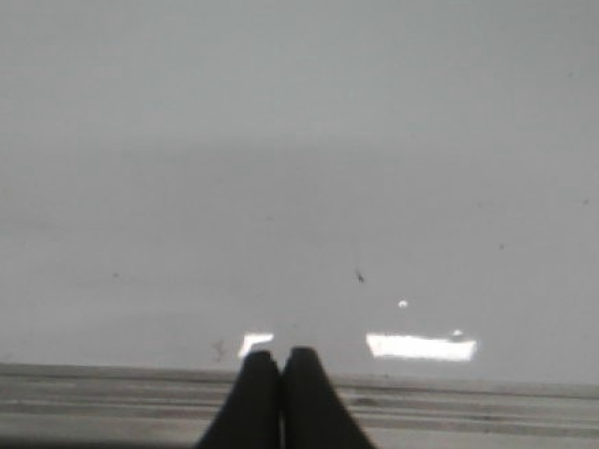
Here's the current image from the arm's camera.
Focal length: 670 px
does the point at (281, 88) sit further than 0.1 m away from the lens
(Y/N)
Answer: Y
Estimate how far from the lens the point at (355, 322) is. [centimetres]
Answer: 17.7 cm
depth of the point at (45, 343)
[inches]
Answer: 6.9 in
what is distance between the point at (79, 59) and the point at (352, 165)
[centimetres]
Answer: 8.1 cm
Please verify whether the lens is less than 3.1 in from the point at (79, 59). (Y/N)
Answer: N
